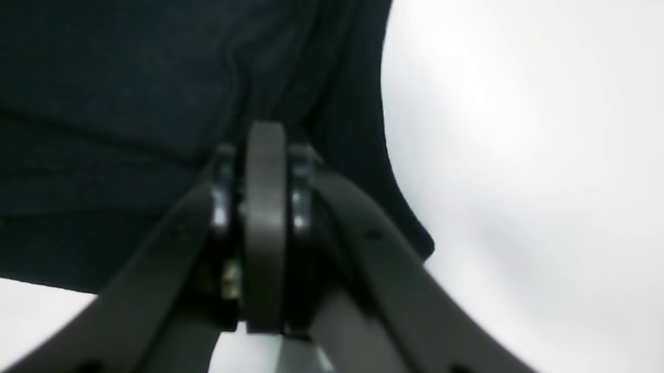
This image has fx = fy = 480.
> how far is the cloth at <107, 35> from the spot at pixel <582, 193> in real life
The 3D distance between the spot at pixel <582, 193> and the cloth at <107, 35> comes to 19.1 cm.
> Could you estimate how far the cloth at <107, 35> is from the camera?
The estimated depth of the cloth at <107, 35> from the camera is 17.5 cm.
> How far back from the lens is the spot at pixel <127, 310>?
The distance from the camera to the spot at pixel <127, 310> is 6.4 cm.
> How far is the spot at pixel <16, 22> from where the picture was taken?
The spot at pixel <16, 22> has a depth from the camera of 17.4 cm.
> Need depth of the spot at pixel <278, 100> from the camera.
The spot at pixel <278, 100> is at a depth of 17.1 cm.
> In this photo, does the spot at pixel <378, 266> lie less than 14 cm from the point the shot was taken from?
yes
